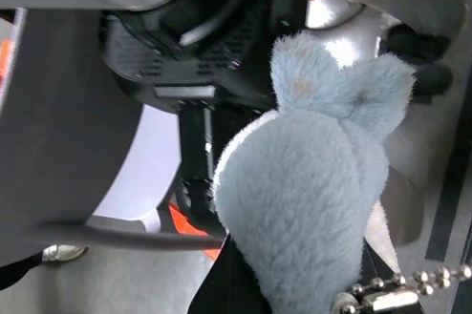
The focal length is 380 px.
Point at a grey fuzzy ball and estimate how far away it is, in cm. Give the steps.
Pixel: (312, 214)
Opposite edges: (217, 213), (362, 242)
Span in the image = √((362 − 217)² + (242 − 213)²) = 148 px
Physical span ≈ 2.8 cm
Distance from the camera = focal length × physical span / span in the image = 380 × 2.8 / 148 = 7.2 cm
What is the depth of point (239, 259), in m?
0.07
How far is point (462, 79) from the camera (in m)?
0.71
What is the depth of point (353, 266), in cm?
6.8
